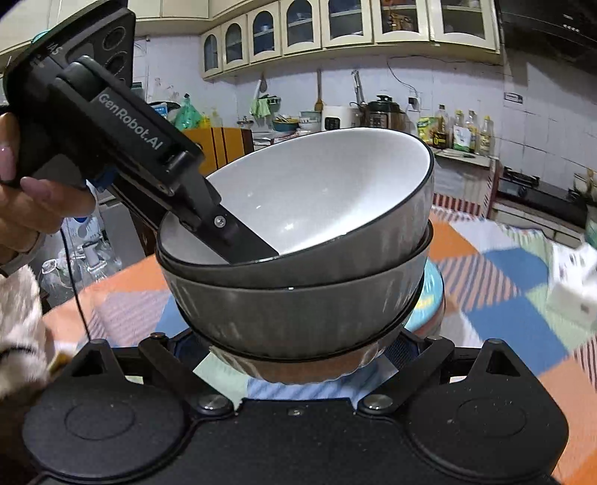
> What's farther from the viewpoint: the spot at pixel (x=327, y=54) or the spot at pixel (x=217, y=365)?
The spot at pixel (x=327, y=54) lies farther out.
> How far off is the spot at pixel (x=177, y=64) from whoever took this picture? Roughly is fine.
The depth is 1838 mm.
> The spot at pixel (x=501, y=115) closer than 800 mm to the lens? Answer yes or no.
No.
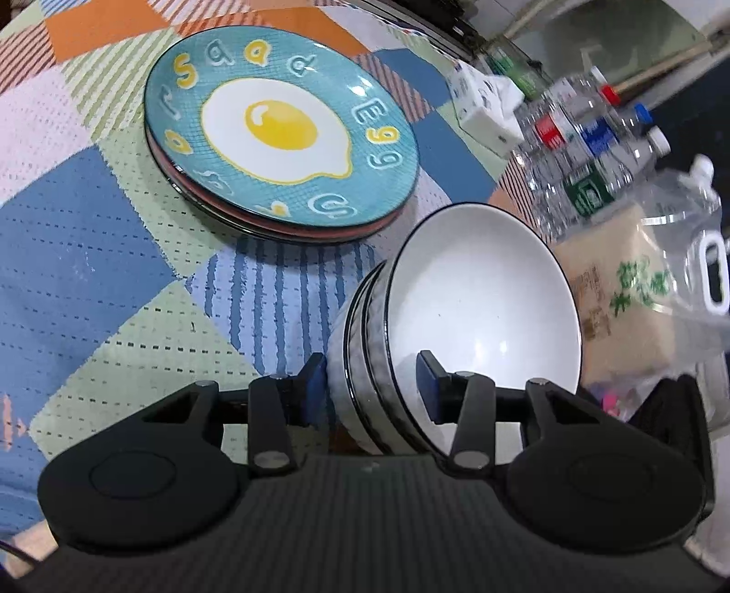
> What's farther from the viewpoint: the spot at pixel (x=518, y=186) or the spot at pixel (x=440, y=35)?
The spot at pixel (x=440, y=35) lies farther out.
> How far off is the spot at pixel (x=308, y=115) from whoever took this picture? Roughly is fine.
The depth is 229 mm.
> The spot at pixel (x=377, y=166) closer than 540 mm to the lens? Answer yes or no.
Yes.
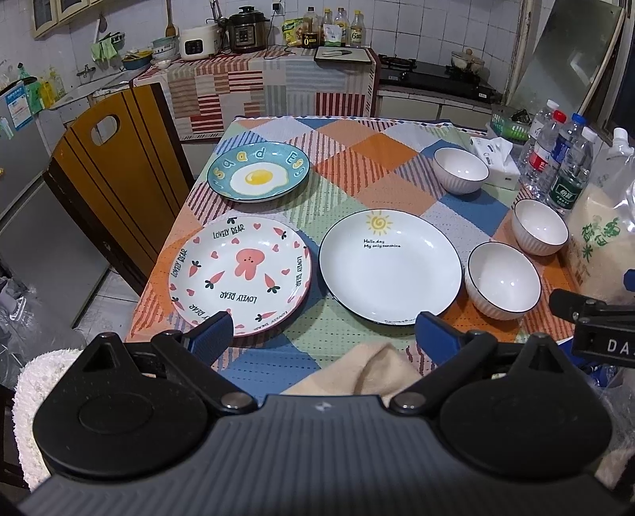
> What's farther from the viewpoint: the spot at pixel (x=341, y=22) or the spot at pixel (x=175, y=440)?
The spot at pixel (x=341, y=22) lies farther out.
> How far off is the spot at pixel (x=505, y=61) from whoever took this picture? Roughly is fine.
The depth is 1209 mm.
> The spot at pixel (x=318, y=29) closer than 2000 mm to the lens? Answer yes or no.
Yes.
